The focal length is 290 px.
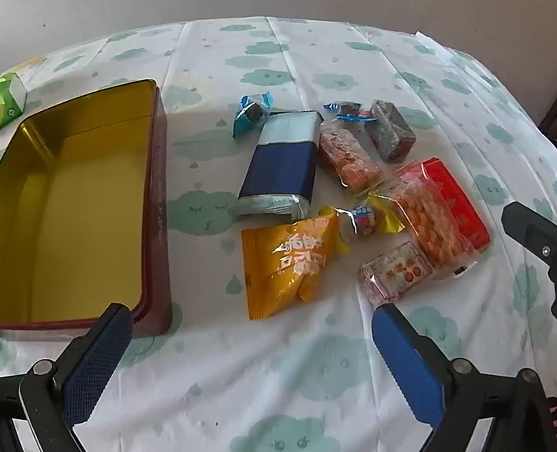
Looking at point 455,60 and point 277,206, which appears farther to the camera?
point 455,60

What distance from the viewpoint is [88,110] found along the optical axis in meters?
0.24

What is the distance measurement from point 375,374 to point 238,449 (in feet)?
0.33

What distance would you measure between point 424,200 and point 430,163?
0.07 meters

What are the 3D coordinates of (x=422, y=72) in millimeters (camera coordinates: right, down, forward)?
(256, -263, 400)

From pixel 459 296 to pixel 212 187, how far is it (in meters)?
0.23

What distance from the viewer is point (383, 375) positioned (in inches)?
6.52

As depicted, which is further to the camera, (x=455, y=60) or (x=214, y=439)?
(x=455, y=60)

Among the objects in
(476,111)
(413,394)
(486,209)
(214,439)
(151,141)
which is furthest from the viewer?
(476,111)

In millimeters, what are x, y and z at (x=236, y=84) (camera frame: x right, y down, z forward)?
(-49, -177, 322)

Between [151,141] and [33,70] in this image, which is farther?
[33,70]

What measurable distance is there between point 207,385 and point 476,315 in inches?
8.47

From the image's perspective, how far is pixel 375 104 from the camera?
26.2cm

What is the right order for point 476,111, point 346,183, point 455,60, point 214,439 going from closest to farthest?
point 214,439 < point 346,183 < point 476,111 < point 455,60

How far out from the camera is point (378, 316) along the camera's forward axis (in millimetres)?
104

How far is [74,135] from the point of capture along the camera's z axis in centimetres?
26.1

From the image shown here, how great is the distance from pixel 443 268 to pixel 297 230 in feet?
0.39

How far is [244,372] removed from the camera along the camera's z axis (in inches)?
6.41

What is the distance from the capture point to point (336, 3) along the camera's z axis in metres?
0.92

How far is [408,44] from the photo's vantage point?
0.47m

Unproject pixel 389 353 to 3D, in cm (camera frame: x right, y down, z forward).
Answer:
(4.1, 4.6, 9.1)

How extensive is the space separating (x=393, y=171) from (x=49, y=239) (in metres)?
0.33

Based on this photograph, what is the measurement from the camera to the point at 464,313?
19.1cm
